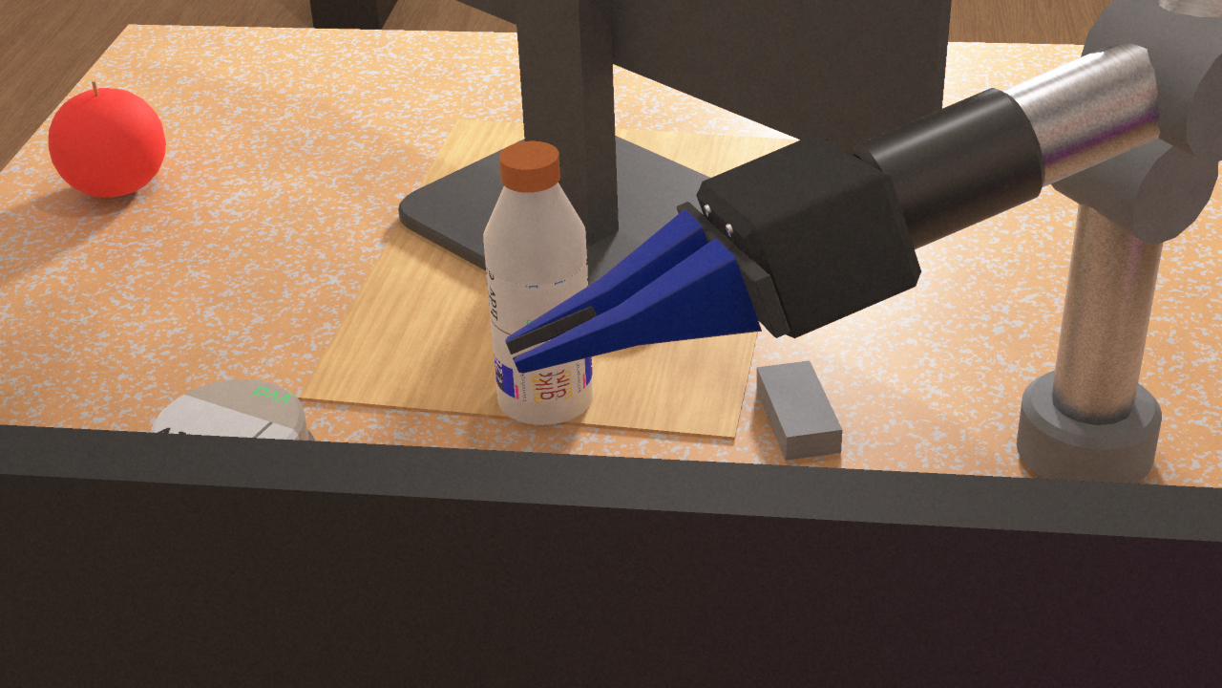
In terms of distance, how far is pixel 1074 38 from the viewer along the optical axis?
3.316 meters

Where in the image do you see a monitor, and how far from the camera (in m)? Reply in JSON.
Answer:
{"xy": [708, 57], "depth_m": 0.929}

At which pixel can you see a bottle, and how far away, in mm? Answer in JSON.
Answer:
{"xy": [535, 281], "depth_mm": 855}

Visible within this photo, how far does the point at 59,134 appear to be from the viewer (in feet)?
3.592

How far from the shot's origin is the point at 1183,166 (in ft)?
2.464

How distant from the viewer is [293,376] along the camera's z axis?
0.956 m

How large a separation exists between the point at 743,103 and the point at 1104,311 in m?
0.235

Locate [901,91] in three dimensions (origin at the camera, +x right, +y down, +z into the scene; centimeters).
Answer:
(14.5, -12.6, 83.9)

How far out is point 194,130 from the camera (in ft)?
3.976

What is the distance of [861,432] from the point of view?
896 millimetres

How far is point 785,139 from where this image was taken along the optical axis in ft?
3.823

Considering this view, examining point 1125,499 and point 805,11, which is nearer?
point 1125,499

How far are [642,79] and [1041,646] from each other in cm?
88.3

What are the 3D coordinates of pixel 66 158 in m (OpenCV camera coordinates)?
(-0.354, -0.121, 1.095)

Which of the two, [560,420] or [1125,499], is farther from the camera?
[560,420]

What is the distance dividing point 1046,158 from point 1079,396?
0.228 meters

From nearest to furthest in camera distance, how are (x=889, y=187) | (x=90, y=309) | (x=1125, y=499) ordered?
(x=1125, y=499) < (x=889, y=187) < (x=90, y=309)

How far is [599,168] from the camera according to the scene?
1.016m

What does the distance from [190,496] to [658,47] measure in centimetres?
58.3
